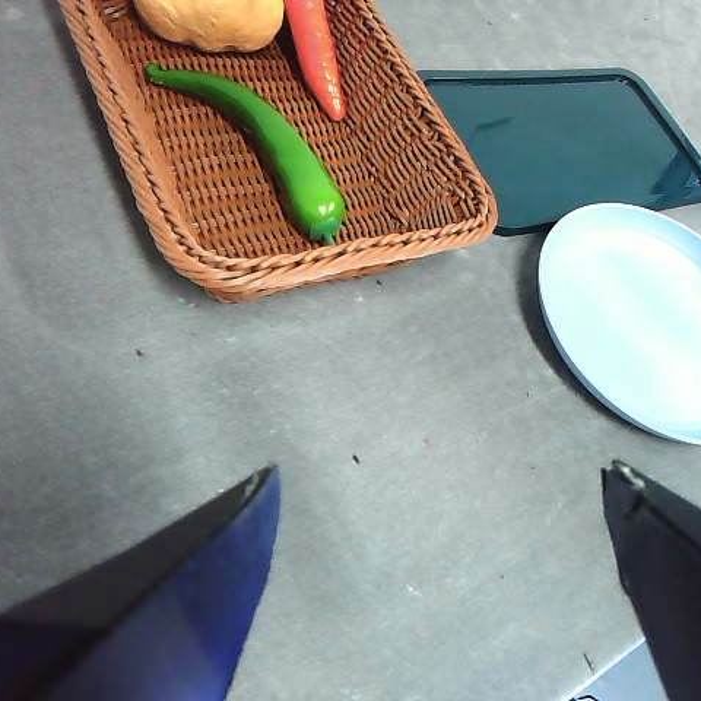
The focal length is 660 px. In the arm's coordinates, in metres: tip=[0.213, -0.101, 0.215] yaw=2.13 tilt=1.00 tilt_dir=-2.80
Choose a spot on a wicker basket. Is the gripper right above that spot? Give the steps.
Wicker basket: at (199, 256)
Where the gripper would land: (299, 667)
Offset right in the image ≈ -0.075 m
Offset up in the image ≈ 0.158 m
Image right, in the arm's axes = (cos(yaw), sin(yaw)) = (cos(2.13), sin(2.13)) = (-0.531, 0.848)
Image up, in the arm's axes = (-sin(yaw), cos(yaw)) = (-0.848, -0.531)
Move = offset right × image right + offset up × image up = -0.075 × (-0.531, 0.848) + 0.158 × (-0.848, -0.531) = (-0.094, -0.147) m
New position = tip + move = (0.213, -0.101) + (-0.094, -0.147) = (0.119, -0.248) m
Distance to move = √((-0.094)² + (-0.147)²) = 0.174 m
Lined up (within 0.02 m)? 0.174 ≥ 0.02, so no
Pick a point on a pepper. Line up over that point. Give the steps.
Pepper: at (266, 139)
Where the gripper would land: (299, 667)
Offset right in the image ≈ -0.058 m
Offset up in the image ≈ 0.276 m
Image right, in the arm's axes = (cos(yaw), sin(yaw)) = (cos(2.13), sin(2.13)) = (-0.531, 0.848)
Image up, in the arm's axes = (-sin(yaw), cos(yaw)) = (-0.848, -0.531)
Move = offset right × image right + offset up × image up = -0.058 × (-0.531, 0.848) + 0.276 × (-0.848, -0.531) = (-0.203, -0.196) m
New position = tip + move = (0.213, -0.101) + (-0.203, -0.196) = (0.010, -0.297) m
Distance to move = √((-0.203)² + (-0.196)²) = 0.282 m
Lined up before the move (within 0.02 m)? 0.282 ≥ 0.02, so no
